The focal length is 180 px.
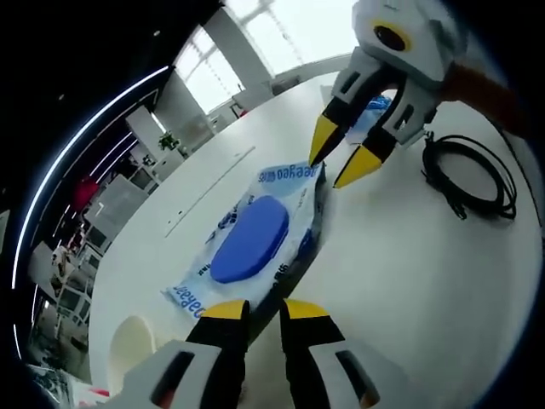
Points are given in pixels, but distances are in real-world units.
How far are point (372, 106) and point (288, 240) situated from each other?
8.47 inches

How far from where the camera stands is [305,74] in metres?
1.813

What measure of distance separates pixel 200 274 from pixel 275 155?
0.248 metres

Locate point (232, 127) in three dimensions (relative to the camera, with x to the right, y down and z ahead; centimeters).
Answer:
(-18.2, -45.0, 81.8)

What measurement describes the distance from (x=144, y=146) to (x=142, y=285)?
5.888 metres

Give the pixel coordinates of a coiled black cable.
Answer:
(468, 179)

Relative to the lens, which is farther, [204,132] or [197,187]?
[204,132]

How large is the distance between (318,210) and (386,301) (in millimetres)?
104

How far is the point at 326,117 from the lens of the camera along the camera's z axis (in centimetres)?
13.7

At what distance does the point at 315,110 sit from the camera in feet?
1.423

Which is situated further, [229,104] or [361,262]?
[229,104]

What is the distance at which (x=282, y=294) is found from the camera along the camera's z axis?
139mm

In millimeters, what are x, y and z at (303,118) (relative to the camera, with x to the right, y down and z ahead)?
(92, -262, 422)

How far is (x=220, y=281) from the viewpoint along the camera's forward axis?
164 mm

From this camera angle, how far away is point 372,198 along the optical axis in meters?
0.160

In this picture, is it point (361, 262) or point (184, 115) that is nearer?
point (361, 262)

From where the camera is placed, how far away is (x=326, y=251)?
0.148 metres

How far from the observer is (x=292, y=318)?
0.283 feet

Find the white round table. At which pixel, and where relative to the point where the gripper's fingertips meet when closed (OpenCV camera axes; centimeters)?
[409, 281], offset (10.3, -0.4, -3.0)

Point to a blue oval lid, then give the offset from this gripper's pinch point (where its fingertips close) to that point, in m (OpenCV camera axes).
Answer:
(251, 239), offset (-0.015, -0.029, 0.053)
